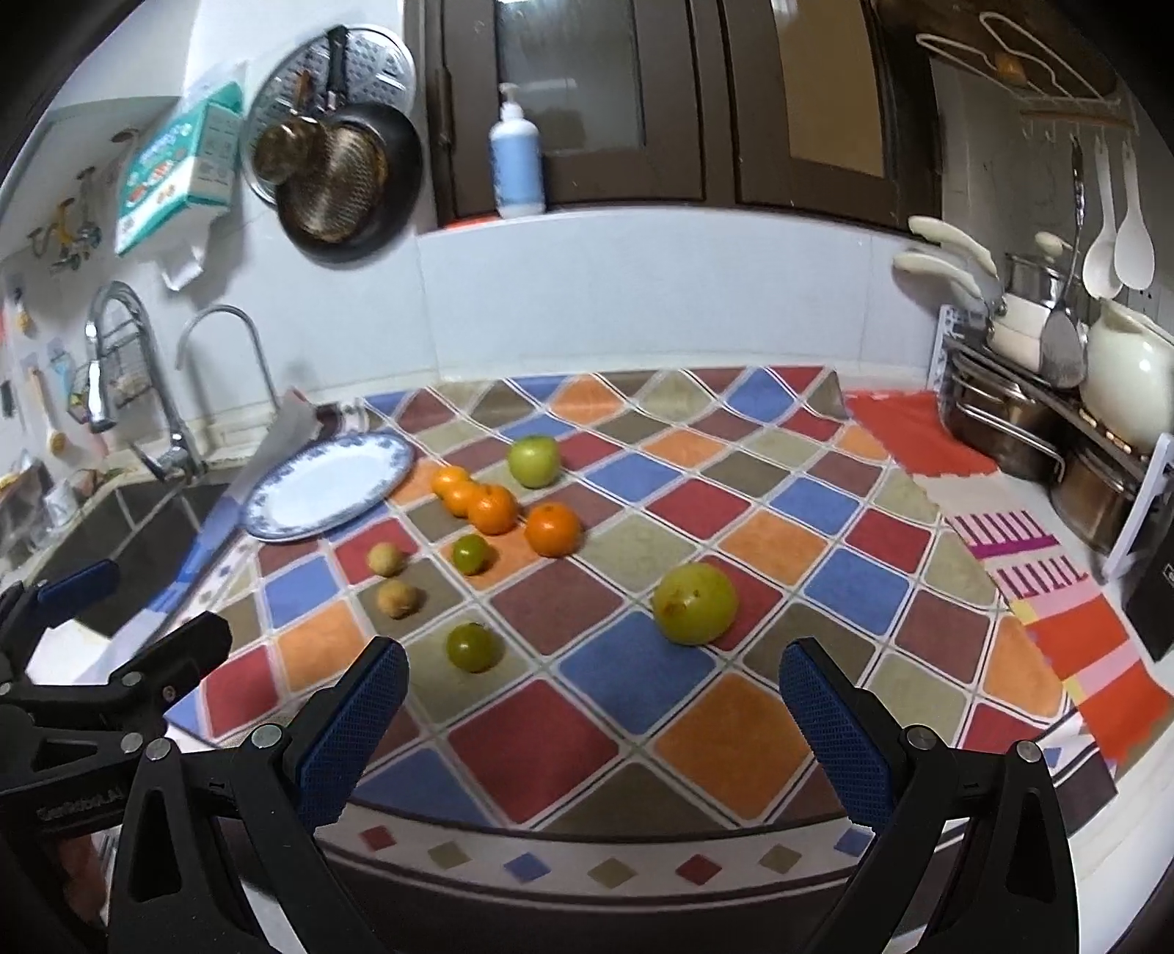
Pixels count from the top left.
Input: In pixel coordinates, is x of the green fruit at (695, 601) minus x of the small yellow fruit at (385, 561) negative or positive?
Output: positive
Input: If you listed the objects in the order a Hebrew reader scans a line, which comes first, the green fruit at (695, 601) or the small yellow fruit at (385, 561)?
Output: the green fruit
